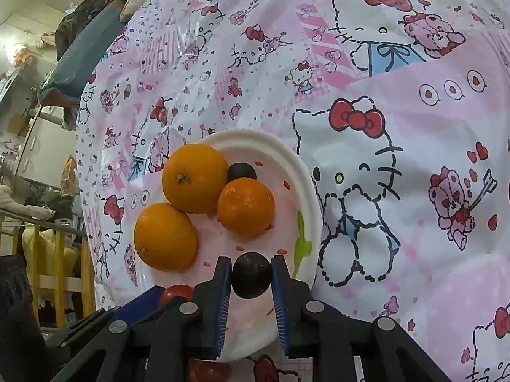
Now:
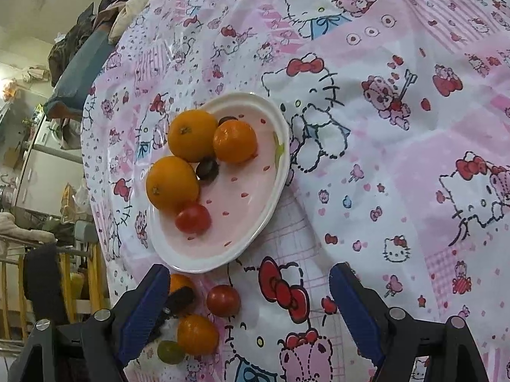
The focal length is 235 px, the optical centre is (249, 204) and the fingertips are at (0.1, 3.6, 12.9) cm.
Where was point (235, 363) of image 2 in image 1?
out of view
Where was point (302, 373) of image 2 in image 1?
out of view
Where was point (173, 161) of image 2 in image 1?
[166, 212]
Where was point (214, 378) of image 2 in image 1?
out of view
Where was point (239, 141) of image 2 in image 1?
[252, 215]
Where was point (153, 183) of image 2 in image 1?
[141, 240]
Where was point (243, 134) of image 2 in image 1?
[258, 206]
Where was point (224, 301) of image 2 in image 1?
[213, 374]
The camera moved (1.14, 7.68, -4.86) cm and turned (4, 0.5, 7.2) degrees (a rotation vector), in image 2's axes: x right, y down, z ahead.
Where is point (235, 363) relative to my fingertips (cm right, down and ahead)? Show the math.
Same point in image 1: out of view, so can't triangulate
Depth ~ 17.5 cm
Right of the camera ~ -1.2 cm
Down from the camera ~ 14.2 cm
From the fingertips = (right, down, depth) - fingertips = (-1.2, 14.2, 17.5) - (0.1, 3.6, 12.9) = (-1.3, 10.6, 4.6) cm
If I closed now, would that point be between the fingertips? no
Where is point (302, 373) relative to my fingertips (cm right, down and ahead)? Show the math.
Same point in image 1: out of view, so can't triangulate
Depth ~ 13.7 cm
Right of the camera ~ 3.9 cm
Down from the camera ~ 12.4 cm
From the fingertips = (right, down, depth) - fingertips = (3.9, 12.4, 13.7) - (0.1, 3.6, 12.9) = (3.8, 8.8, 0.8) cm
If I closed now, would that point be between the fingertips? no
